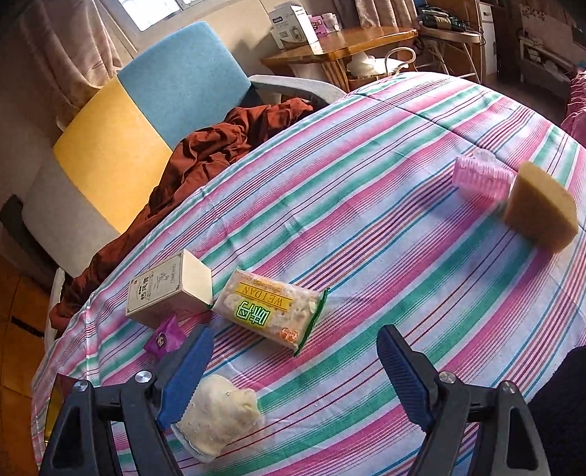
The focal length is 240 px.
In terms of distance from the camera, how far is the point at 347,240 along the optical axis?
22.6 centimetres

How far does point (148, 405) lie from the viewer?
0.052 meters

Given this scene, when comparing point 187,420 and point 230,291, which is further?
point 230,291

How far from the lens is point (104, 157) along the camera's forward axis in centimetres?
64.7

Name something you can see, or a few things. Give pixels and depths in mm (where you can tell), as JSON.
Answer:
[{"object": "pink roller", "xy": [483, 179], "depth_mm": 173}, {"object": "wooden side table", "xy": [339, 42]}, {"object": "beige box", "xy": [171, 293], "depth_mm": 205}, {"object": "rolled white sock", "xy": [218, 416], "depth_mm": 132}, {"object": "yellow snack pack", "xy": [270, 313], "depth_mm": 188}, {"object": "purple packet", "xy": [165, 337], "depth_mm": 199}]

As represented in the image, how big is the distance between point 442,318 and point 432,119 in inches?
11.32

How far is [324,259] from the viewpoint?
0.223m

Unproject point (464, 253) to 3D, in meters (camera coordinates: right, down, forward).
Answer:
(0.147, 0.010, 0.170)

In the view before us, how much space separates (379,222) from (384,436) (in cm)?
18.6

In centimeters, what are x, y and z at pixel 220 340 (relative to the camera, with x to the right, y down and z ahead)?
(-7.1, 9.8, 21.2)

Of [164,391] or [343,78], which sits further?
[343,78]

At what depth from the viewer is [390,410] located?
127 mm

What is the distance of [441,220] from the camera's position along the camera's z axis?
0.647 ft

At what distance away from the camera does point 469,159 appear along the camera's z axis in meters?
0.184

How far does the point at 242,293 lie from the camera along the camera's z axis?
8.29 inches

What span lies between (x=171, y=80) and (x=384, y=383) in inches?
37.48

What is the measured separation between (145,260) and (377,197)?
347 millimetres

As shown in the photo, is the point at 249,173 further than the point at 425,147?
Yes
